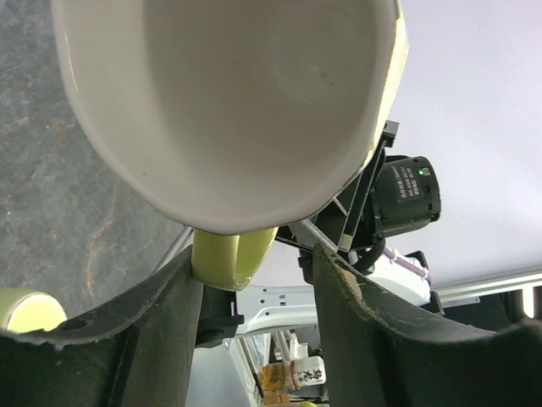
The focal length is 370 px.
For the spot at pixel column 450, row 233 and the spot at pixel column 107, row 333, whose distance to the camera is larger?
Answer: The spot at pixel column 450, row 233.
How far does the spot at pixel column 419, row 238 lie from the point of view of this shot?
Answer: 0.798 meters.
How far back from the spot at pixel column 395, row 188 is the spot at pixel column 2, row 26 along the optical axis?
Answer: 0.122 meters.
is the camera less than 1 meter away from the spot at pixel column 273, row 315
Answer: Yes.
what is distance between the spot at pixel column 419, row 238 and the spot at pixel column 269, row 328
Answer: 0.434 meters.
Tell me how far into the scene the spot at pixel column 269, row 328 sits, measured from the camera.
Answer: 0.527 meters.
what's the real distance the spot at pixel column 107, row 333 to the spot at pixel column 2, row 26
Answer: 0.495 meters.
